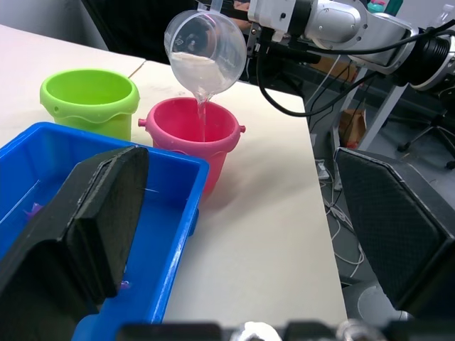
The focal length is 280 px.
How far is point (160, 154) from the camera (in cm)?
29.1
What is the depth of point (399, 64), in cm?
31.9
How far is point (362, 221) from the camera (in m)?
0.082
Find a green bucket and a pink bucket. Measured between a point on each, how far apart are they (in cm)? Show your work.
Green bucket: at (79, 92), depth ≈ 35.5 cm
Pink bucket: at (173, 123), depth ≈ 36.2 cm
Offset in the image plane ≈ 12.5 cm
Depth offset = 36.2 − 35.5 = 0.7 cm
Straight-line distance = √(offset in the image plane² + depth offset²) = √(12.5² + 0.7²) = 12.5 cm
